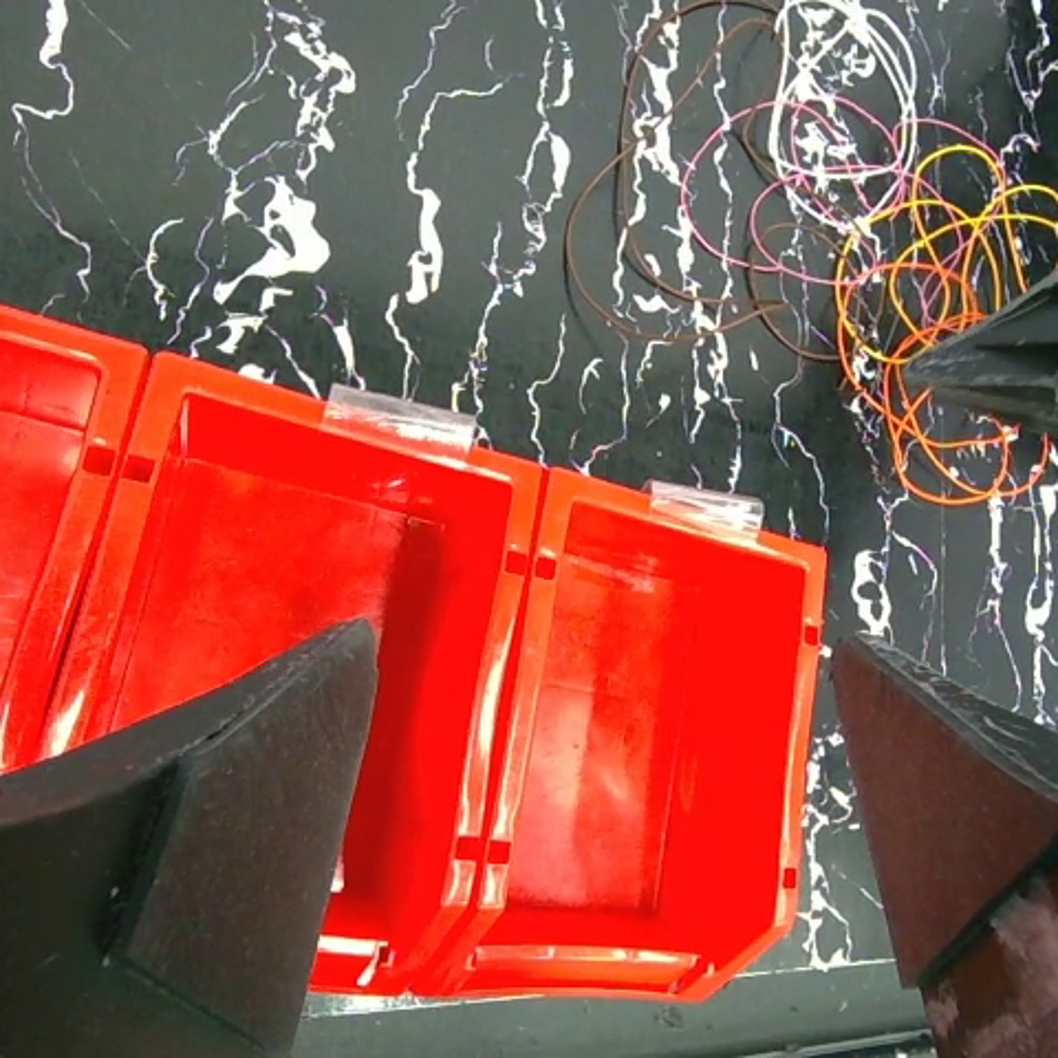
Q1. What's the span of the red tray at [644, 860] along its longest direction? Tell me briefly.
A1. 0.170m end to end.

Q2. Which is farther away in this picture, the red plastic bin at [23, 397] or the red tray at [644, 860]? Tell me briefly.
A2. Looks like the red tray.

